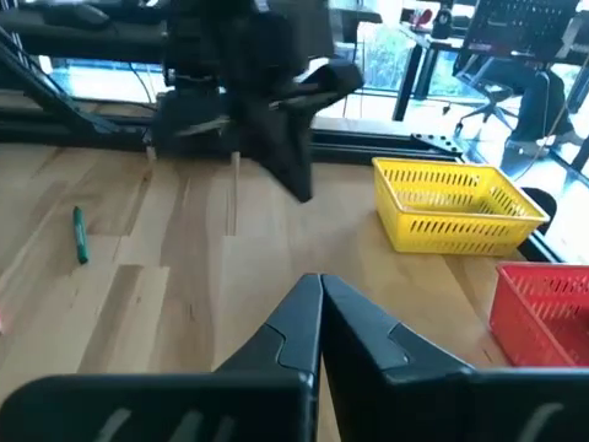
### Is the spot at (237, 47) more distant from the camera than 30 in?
No

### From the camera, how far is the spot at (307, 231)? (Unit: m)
0.418 m

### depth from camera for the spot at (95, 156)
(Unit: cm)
49.1 cm

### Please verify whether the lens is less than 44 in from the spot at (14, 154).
Yes

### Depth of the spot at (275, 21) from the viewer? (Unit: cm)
28.6 cm

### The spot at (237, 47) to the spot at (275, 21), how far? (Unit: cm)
3.5 cm

